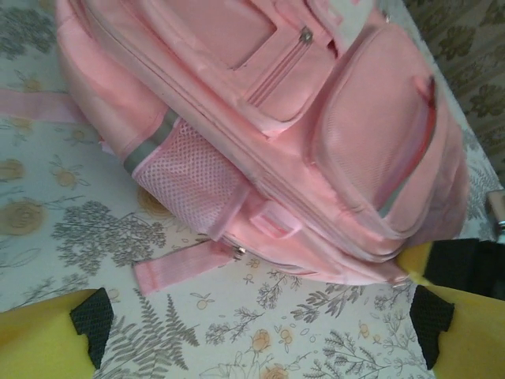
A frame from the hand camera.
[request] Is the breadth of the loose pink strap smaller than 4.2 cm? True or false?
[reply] true
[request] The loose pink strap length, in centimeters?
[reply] 8.8 cm
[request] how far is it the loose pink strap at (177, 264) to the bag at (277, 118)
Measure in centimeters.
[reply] 15.5 cm
